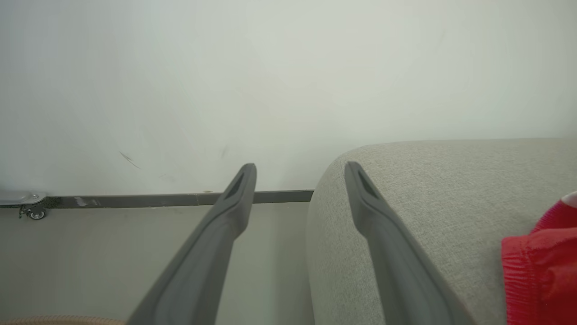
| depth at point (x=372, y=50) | 51.7 cm |
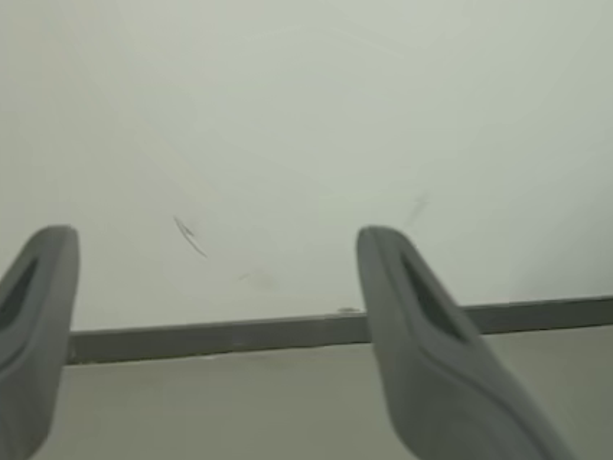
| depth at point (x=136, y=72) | 72.5 cm |
